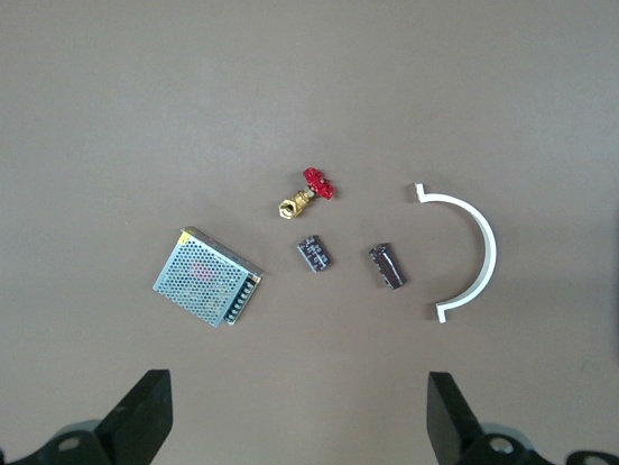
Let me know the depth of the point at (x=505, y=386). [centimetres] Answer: Depth: 63.0 centimetres.
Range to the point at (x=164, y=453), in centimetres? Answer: Its depth is about 71.2 centimetres.
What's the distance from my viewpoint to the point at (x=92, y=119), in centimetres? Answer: The point at (x=92, y=119) sits about 64.6 centimetres away.
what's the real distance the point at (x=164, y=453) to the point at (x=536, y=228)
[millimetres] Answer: Around 672 millimetres.
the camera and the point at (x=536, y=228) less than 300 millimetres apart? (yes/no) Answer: no
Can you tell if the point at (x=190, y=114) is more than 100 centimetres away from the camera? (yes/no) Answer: no
